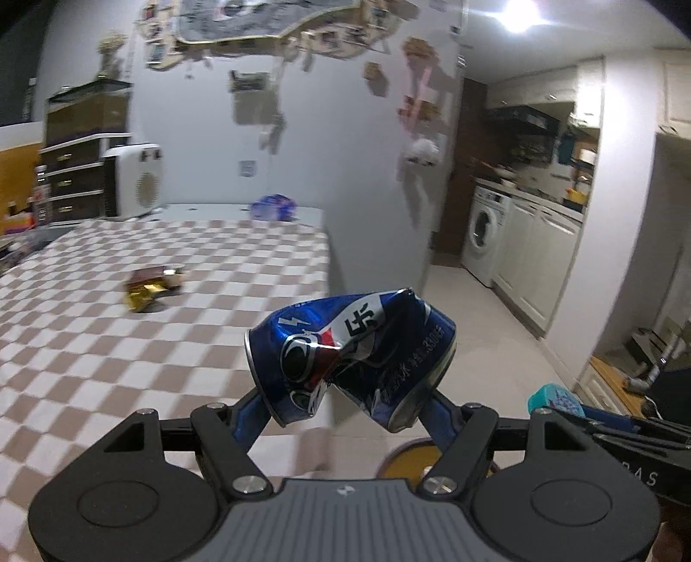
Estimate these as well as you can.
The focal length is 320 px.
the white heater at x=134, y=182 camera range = 72.4 cm.
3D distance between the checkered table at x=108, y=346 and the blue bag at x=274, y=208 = 58.0 cm.
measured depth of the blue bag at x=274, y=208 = 78.1 cm.
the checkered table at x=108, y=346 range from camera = 30.0 cm.
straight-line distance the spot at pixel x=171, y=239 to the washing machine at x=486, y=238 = 257.8 cm.
